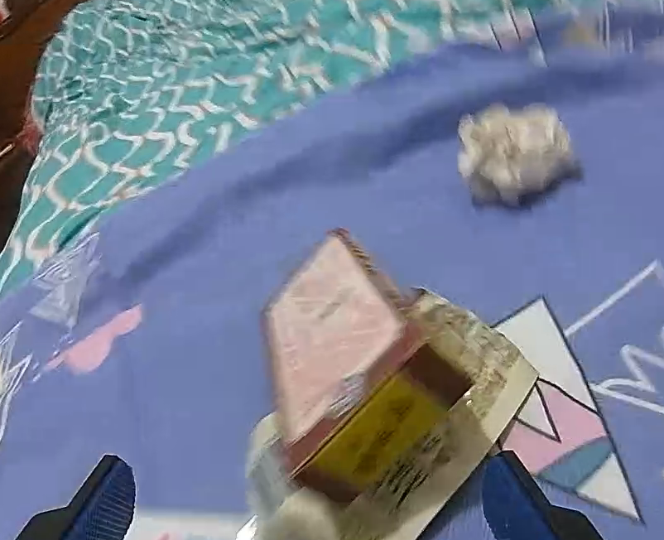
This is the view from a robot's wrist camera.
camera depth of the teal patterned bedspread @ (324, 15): 84.3 centimeters
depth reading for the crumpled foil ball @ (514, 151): 27.1 centimeters
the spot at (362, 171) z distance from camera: 35.2 centimeters
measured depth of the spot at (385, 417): 14.1 centimeters
